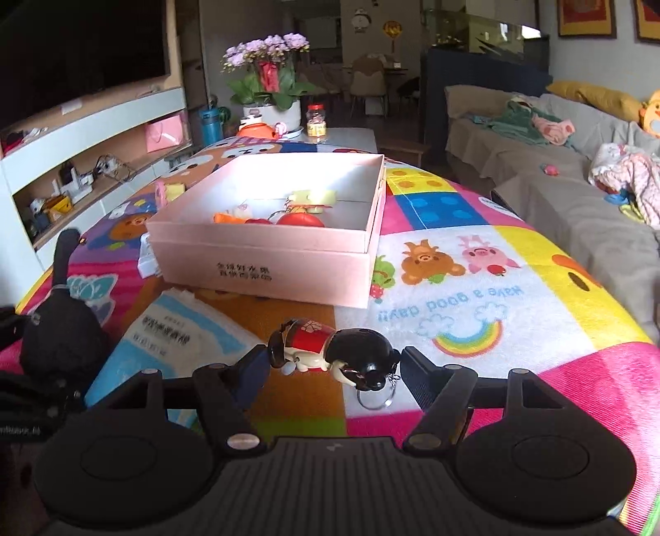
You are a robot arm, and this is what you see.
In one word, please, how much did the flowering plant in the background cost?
Unknown

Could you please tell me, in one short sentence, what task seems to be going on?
The gripper seems to be picking up or moving a small figure with a key ring.

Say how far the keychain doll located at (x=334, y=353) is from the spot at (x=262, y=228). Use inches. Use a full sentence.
The straight-line distance between the keychain doll located at (x=334, y=353) and the spot at (x=262, y=228) is 5 inches.

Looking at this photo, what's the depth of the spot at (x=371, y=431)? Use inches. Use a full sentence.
The estimated depth of the spot at (x=371, y=431) from the camera is 6 inches.

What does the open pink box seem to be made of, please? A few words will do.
Cardboard or stiff paperboard

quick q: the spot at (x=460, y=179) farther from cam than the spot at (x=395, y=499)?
yes

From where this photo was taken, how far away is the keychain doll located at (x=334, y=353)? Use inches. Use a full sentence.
The keychain doll located at (x=334, y=353) sits 5 inches from the camera.

